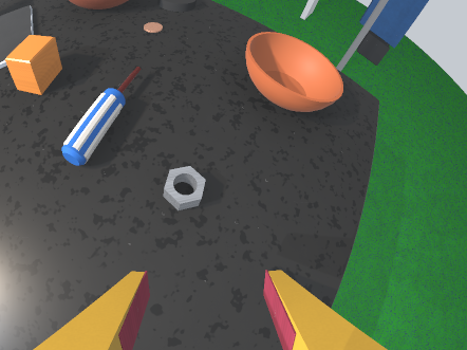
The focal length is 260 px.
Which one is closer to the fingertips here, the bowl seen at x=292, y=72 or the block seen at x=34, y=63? The block.
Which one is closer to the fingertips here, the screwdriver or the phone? The screwdriver.
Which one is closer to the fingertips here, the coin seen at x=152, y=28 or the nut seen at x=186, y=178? The nut.
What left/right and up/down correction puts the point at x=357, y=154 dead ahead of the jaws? Right: 6.4 inches, then up: 1.5 inches.
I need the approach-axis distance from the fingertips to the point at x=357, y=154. 6.1 inches.
